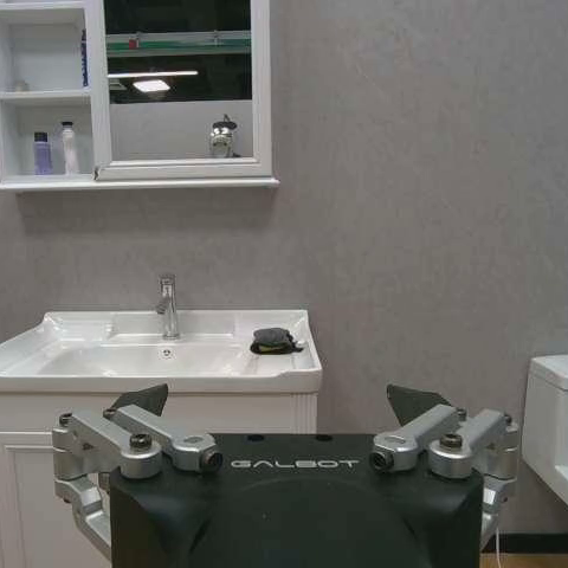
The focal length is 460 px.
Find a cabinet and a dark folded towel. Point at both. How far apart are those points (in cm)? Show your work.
Cabinet: pixel (43, 182), depth ≈ 124.9 cm
Dark folded towel: pixel (276, 341), depth ≈ 119.0 cm
Difference in the image plane ≈ 75.7 cm
Depth difference = 124.9 - 119.0 = 5.9 cm
Straight-line distance = √(difference in the image plane² + depth difference²) = √(75.7² + 5.9²) = 75.9 cm
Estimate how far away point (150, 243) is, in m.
1.376
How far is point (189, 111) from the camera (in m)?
1.231
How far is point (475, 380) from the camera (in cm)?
139.5
